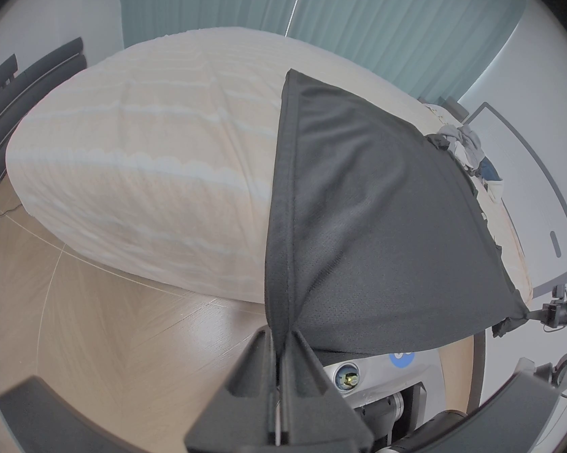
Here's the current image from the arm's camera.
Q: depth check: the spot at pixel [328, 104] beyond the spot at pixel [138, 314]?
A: No
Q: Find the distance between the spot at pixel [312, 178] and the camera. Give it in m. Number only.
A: 0.162
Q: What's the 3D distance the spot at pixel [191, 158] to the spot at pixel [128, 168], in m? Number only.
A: 0.061
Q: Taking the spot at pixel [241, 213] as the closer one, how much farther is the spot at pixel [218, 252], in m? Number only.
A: 0.031
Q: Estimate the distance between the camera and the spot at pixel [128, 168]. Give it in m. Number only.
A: 0.118
